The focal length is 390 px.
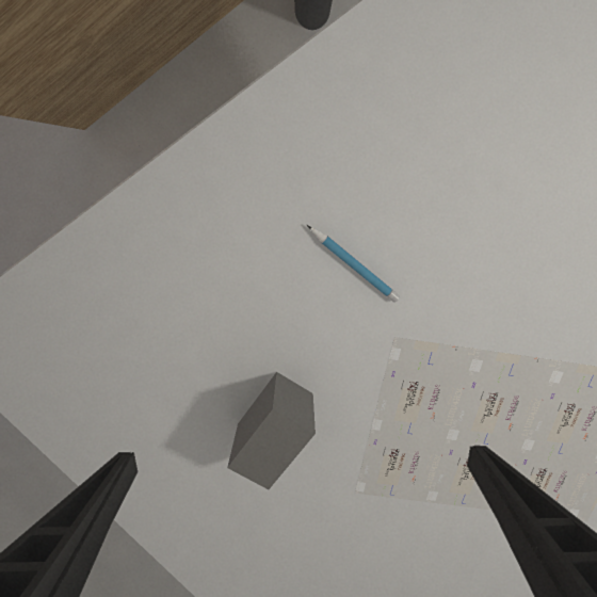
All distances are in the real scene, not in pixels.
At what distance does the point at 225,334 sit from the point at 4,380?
0.251m

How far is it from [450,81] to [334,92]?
99mm

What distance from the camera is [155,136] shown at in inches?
42.43

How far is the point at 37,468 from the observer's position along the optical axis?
56.64 inches

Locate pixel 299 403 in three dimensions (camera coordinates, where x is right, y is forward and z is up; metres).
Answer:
(0.001, 0.394, -0.106)

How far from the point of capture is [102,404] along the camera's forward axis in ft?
1.430

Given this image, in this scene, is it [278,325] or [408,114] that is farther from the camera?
[278,325]

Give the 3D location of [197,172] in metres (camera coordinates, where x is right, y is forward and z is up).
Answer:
(-0.092, 0.357, 0.116)

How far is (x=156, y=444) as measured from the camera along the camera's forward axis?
1.485 feet

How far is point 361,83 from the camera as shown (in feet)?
1.096

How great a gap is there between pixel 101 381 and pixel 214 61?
925 mm

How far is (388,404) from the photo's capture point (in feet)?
1.427

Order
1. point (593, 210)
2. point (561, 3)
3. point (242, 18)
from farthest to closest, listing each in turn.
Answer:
point (242, 18) → point (593, 210) → point (561, 3)

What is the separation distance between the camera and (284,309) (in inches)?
15.74

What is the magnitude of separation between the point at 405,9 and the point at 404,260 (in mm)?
210

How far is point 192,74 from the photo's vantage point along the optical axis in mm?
1029

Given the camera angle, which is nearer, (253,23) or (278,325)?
(278,325)
